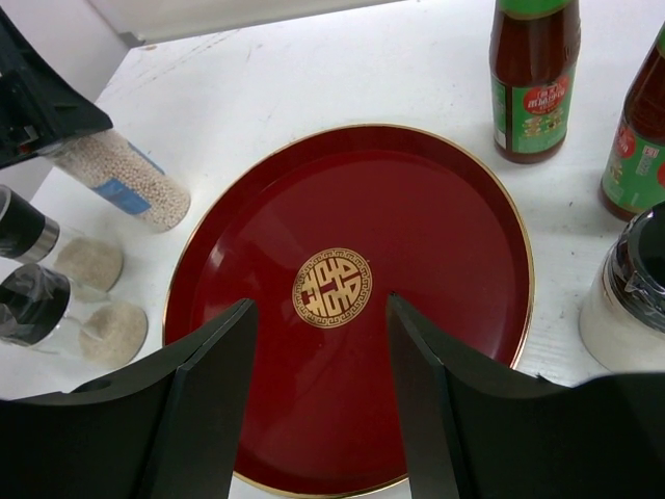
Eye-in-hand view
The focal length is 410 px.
Which is farther out, the gold emblem at pixel 333,286 or the black-capped shaker at pixel 623,312? -> the gold emblem
How far off is the black-capped shaker at pixel 623,312 from pixel 469,60? -> 11.9 inches
In this picture, how far from the camera is pixel 557,368? -> 10.0 inches
Find the real distance, not the image one, between the gold emblem at pixel 333,286 and pixel 482,153. -> 6.6 inches
Can you tell how far pixel 297,431 is from the camera? -> 11.5 inches
Quick one: depth of pixel 469,60? -> 15.6 inches
Depth check: which is nearer the camera, pixel 482,153 or pixel 620,333? -> pixel 620,333
